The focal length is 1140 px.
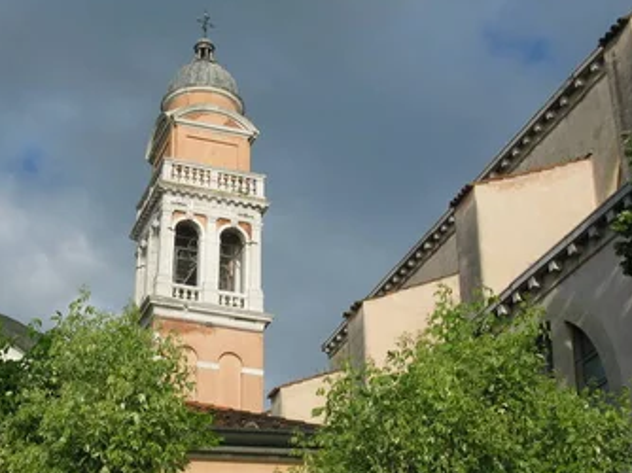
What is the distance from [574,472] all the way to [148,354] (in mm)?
4552

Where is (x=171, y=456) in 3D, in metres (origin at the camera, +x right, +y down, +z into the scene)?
(-1.48, 2.26, 11.56)

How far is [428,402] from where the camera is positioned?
11.4m

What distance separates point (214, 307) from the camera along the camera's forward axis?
4586 centimetres

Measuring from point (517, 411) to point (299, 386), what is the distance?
19.1 metres

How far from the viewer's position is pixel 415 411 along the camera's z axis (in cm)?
1144

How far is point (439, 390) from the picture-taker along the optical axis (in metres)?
11.4

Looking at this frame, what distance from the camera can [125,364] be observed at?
1179cm

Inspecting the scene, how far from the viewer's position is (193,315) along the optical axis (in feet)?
149

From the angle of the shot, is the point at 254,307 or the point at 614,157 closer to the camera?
the point at 614,157

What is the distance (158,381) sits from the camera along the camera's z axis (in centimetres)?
1190

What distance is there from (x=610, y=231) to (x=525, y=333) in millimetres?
8787

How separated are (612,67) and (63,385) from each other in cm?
1378

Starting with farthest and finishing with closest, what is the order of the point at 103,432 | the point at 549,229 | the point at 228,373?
the point at 228,373, the point at 549,229, the point at 103,432

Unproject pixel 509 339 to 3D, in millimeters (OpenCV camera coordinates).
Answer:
(2079, 1114, 12479)

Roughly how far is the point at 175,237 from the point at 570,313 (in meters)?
27.8

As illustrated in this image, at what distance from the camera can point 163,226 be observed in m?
46.5

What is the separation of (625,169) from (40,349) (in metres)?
14.6

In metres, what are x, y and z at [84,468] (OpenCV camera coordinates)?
(-2.32, 2.32, 11.23)

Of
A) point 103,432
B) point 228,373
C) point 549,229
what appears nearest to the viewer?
point 103,432

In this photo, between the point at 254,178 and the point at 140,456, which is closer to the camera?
the point at 140,456

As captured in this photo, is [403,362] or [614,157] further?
[614,157]

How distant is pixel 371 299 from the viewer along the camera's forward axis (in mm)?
28314
